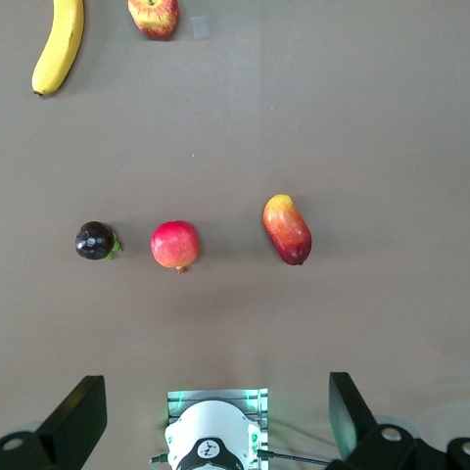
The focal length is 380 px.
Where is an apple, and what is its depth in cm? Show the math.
Position in the image: (154, 15)
Opposite edges: (133, 20), (178, 20)
Span in pixels = 178 - 133 = 45 px
Actual span ≈ 6.1 cm
Distance from the camera = focal length · actual span / span in pixels = 380 · 6.1 / 45 = 51.5 cm
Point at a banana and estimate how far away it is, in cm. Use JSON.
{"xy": [60, 44], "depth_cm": 54.2}
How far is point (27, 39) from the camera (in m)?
0.565
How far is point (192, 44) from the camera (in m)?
0.575
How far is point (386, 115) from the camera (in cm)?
61.2
